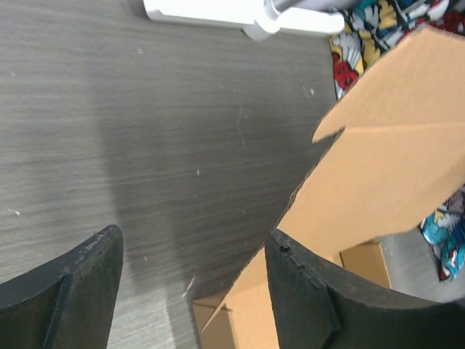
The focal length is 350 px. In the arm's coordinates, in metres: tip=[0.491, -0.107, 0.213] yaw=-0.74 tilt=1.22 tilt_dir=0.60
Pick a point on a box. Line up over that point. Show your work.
Box: at (448, 85)
Going straight down, the gripper lands at: (78, 262)
Offset right in the image ≈ 0.150 m
Offset up in the image ≈ 0.095 m
Image right, in the arm's axes = (cos(yaw), sin(yaw)) = (cos(-0.74), sin(-0.74)) = (0.738, -0.674)
Image up, in the arm's axes = (-sin(yaw), cos(yaw)) = (0.674, 0.738)
Move = offset right × image right + offset up × image up = 0.150 × (0.738, -0.674) + 0.095 × (0.674, 0.738) = (0.175, -0.031) m
New position = tip + move = (0.491, -0.107) + (0.175, -0.031) = (0.666, -0.138) m
Distance to move = √(0.175² + (-0.031)²) = 0.178 m
Lined up already (within 0.02 m)? 0.178 ≥ 0.02, so no
